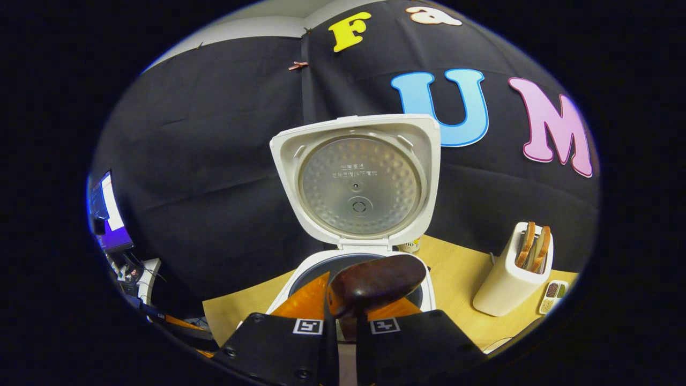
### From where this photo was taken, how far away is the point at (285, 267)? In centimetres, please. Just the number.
93.8

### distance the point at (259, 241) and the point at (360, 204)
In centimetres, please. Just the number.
77.4

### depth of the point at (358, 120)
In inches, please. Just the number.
7.3

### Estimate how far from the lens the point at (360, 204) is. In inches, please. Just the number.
10.2

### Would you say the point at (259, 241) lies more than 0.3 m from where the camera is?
yes

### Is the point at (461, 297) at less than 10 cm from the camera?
no

